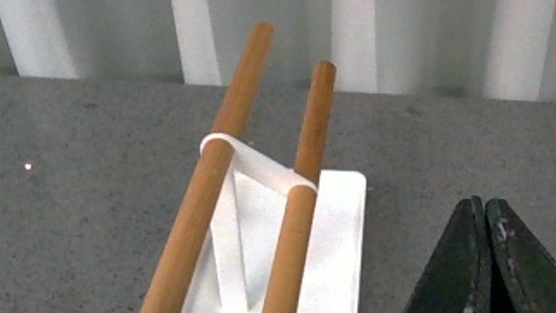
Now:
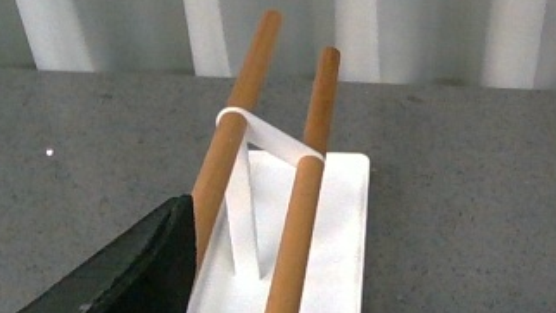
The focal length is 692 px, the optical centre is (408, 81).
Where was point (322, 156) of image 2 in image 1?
[314, 184]
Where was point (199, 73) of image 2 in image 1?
[188, 81]
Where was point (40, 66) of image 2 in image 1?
[21, 72]
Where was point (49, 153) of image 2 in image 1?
[27, 167]
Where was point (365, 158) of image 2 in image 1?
[361, 176]
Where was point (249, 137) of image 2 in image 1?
[235, 167]
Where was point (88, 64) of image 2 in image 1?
[72, 71]
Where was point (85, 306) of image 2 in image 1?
on the gripper
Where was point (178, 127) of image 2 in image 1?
[165, 140]
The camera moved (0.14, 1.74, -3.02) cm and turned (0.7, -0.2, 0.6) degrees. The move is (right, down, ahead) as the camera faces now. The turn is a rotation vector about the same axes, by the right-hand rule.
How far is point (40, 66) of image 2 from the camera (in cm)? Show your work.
Same point in image 1: (21, 72)
Lens distortion: small
Without the rotation = (21, 72) rotated by (-0.7, 0.2, -0.6) degrees = (24, 84)
Parallax in y = 84 − 66 = 18 px
Pixels from centre = 84 − 81 = 3 px
Depth = (focal length × move down − pixels from centre × move ahead) / parallax = (692 × 1.74 − 3 × (-3.02)) / 18 = (1204.08 − (-9.06)) / 18 = 1213.14 / 18 = 67.4 cm
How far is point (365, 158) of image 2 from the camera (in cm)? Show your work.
Same point in image 1: (361, 176)
Lens distortion: small
Without the rotation = (361, 176) rotated by (-0.7, 0.2, -0.6) degrees = (364, 185)
Parallax in y = 185 − 158 = 27 px
Pixels from centre = 185 − 81 = 104 px
Depth = (focal length × move down − pixels from centre × move ahead) / parallax = (692 × 1.74 − 104 × (-3.02)) / 27 = (1204.08 − (-314.08)) / 27 = 1518.16 / 27 = 56.2 cm
